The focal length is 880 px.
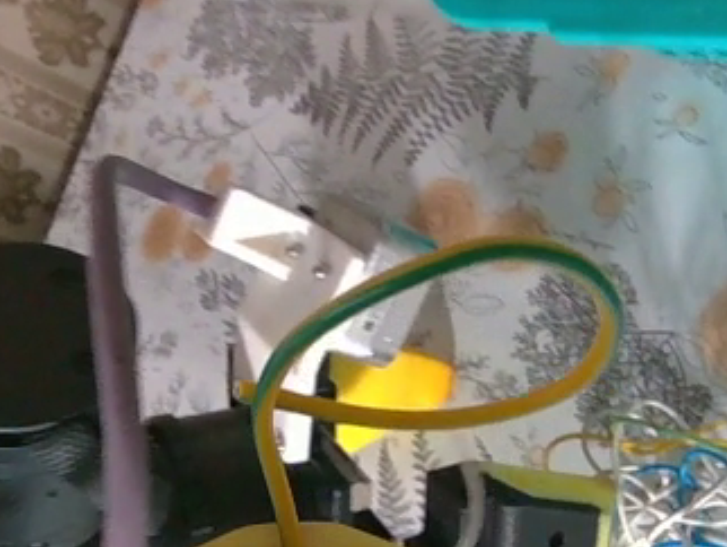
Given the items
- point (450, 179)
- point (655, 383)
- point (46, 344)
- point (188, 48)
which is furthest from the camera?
point (188, 48)

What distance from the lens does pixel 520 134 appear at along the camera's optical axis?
1.283 feet

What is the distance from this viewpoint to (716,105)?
33.7cm

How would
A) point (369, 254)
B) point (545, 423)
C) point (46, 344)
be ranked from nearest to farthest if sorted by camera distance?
point (46, 344) → point (369, 254) → point (545, 423)

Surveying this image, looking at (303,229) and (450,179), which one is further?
(450,179)

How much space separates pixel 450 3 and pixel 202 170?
0.925ft

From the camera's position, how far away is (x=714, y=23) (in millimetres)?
229

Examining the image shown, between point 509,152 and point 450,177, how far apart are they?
0.031 meters

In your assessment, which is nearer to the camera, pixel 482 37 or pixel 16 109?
pixel 482 37

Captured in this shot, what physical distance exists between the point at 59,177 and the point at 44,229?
0.046 meters

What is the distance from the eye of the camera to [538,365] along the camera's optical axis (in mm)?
355

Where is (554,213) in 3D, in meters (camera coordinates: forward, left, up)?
(0.369, -0.077, 0.025)

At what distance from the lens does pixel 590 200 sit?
0.360m

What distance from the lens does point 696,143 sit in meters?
0.338

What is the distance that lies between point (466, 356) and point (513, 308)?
0.029 m

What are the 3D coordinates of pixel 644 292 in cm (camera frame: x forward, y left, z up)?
(33.5, -10.3, -0.7)

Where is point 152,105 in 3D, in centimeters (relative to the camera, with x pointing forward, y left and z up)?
(60.2, 14.7, 11.7)

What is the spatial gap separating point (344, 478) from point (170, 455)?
0.170 feet

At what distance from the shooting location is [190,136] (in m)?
0.558

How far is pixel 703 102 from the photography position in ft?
1.119

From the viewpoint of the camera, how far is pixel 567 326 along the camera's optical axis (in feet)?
1.154

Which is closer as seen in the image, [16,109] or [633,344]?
[633,344]

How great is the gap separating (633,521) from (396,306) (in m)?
0.124
